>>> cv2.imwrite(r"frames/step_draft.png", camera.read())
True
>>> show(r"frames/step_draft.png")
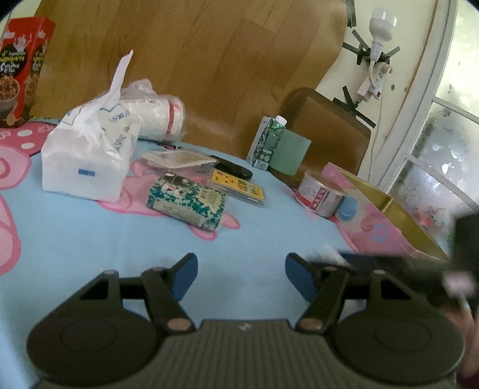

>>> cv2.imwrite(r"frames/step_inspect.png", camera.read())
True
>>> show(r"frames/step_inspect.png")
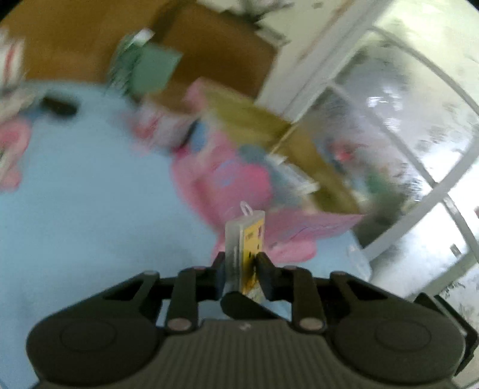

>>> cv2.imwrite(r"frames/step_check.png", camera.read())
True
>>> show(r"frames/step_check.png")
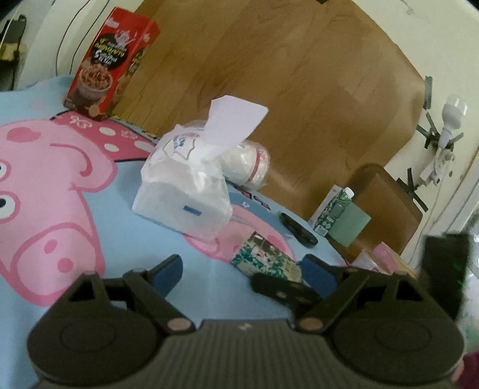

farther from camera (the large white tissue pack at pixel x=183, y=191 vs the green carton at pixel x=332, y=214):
The green carton.
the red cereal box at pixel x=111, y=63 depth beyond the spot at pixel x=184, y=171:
2.6 in.
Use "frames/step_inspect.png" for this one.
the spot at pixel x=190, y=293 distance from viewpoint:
3.0 in.
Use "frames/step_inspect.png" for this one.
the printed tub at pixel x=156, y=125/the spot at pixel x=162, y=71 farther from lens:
The spot at pixel x=162, y=71.
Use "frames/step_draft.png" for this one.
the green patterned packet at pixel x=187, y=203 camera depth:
8.0 in.
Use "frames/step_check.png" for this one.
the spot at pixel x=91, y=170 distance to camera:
7.4 in.
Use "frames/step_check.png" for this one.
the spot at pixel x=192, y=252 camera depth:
7.7 in.
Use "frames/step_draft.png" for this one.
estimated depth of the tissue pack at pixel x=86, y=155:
6.0 in.
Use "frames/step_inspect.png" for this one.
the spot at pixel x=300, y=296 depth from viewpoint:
2.9 in.
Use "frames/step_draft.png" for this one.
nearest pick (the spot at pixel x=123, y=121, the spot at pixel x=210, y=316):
The spot at pixel x=210, y=316.
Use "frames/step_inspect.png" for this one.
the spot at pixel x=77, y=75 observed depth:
11.8 in.
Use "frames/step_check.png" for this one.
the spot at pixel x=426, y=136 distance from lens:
19.5 in.
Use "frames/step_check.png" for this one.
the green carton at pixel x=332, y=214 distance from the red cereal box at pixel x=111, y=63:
21.6 in.
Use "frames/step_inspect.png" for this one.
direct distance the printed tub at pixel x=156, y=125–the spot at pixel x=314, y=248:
11.7 in.
